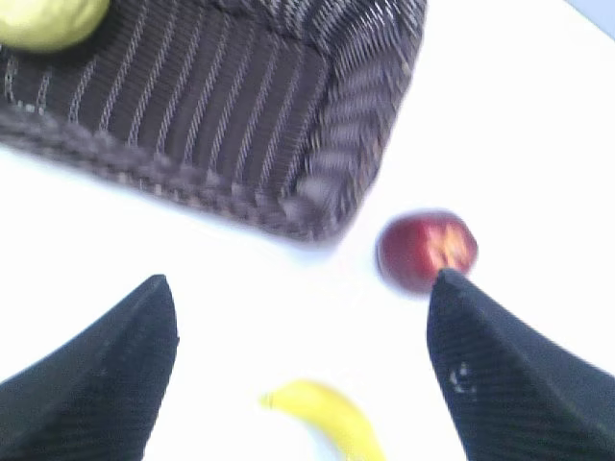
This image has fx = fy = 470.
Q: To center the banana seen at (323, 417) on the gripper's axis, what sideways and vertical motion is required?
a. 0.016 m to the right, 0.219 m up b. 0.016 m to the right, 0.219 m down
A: b
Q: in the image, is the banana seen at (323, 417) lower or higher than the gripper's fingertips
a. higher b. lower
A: b
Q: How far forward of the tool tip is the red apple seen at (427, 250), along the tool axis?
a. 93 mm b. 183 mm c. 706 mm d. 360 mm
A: b
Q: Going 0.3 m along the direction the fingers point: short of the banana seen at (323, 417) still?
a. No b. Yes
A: a
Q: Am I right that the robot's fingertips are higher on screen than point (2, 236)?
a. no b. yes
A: a
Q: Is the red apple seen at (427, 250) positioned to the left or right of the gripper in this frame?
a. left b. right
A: b
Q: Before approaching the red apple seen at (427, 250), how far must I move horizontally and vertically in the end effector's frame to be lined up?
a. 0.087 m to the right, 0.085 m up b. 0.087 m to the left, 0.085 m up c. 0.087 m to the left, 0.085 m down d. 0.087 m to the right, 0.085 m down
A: d
